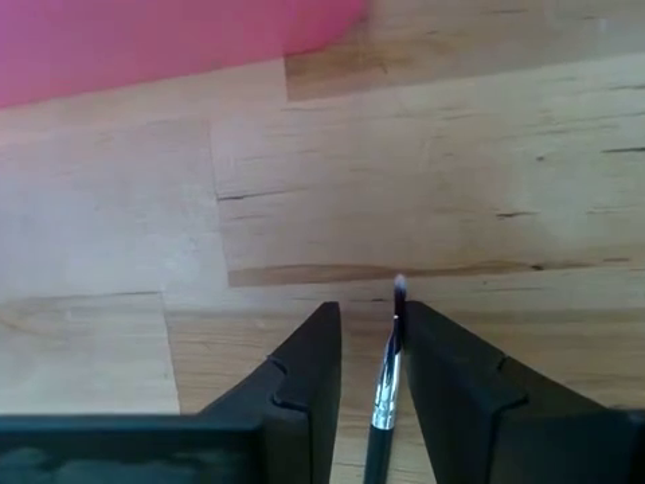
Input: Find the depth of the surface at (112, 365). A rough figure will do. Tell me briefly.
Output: Around 133 millimeters.
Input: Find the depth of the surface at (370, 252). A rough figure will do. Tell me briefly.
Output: Around 110 millimeters.
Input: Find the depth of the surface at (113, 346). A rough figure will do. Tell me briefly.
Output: Around 132 millimeters.
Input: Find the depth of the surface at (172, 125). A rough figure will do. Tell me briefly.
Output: Around 117 millimeters.
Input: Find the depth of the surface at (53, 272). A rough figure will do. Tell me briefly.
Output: Around 133 millimeters.
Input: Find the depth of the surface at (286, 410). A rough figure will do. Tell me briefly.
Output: Around 57 millimeters.
